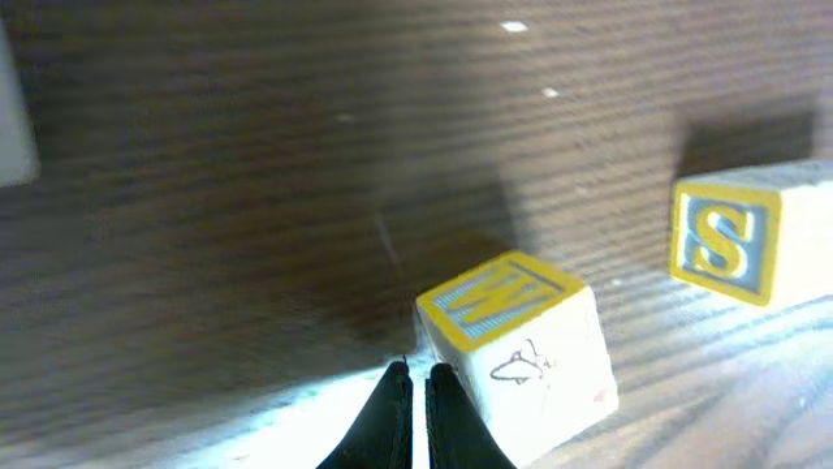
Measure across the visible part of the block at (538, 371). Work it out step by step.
Real size ≈ 4.3 cm
Edge pixels: (482, 263), (571, 435)
Apparent size = √((571 − 482)² + (435 − 263)²) = 194 px
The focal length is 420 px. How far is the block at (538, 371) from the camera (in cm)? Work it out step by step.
Distance from the camera = focal length × real size / apparent size = 420 × 4.3 / 194 = 9.3 cm
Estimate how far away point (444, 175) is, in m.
0.099
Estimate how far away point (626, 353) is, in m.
0.133
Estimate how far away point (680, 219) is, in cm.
12.3
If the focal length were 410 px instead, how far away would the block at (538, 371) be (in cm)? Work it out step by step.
Distance from the camera = focal length × real size / apparent size = 410 × 4.3 / 194 = 9.1 cm
